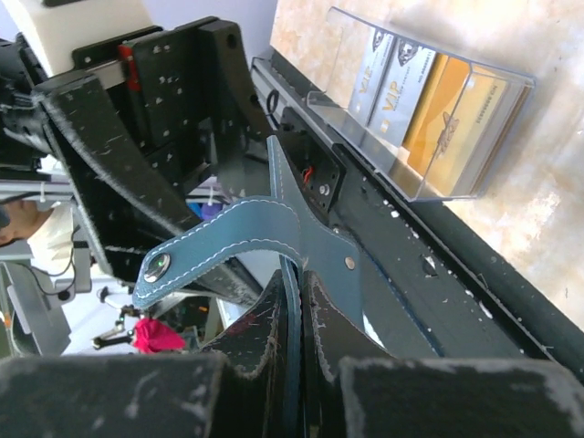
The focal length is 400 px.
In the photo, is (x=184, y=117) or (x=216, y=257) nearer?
(x=216, y=257)

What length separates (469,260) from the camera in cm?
31.7

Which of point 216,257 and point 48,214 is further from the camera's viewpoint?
point 48,214

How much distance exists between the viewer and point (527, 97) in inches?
9.78

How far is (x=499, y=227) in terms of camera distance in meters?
0.271

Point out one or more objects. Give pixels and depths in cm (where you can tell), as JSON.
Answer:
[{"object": "cards", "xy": [433, 114], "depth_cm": 29.1}, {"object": "clear box", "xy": [517, 100]}]

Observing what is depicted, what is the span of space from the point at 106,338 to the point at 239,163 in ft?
9.658

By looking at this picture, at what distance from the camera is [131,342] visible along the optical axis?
9.230 feet

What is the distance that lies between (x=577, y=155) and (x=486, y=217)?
73 millimetres

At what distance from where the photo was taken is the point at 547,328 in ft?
0.840

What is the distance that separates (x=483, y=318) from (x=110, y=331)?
2981mm

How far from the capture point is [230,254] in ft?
0.356

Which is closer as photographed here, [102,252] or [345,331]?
[345,331]

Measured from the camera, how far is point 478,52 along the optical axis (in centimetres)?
28.6

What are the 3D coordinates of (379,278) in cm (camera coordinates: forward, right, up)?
(39.3, 8.8, -6.0)

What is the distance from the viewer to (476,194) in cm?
28.2

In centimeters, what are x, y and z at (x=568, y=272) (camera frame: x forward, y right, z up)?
(22.7, 16.7, -3.2)

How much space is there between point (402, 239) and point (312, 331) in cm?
29.5
